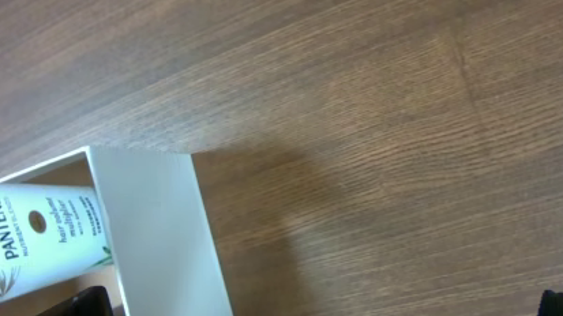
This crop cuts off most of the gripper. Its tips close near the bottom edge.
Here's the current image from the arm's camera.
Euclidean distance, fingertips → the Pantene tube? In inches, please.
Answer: 7.6
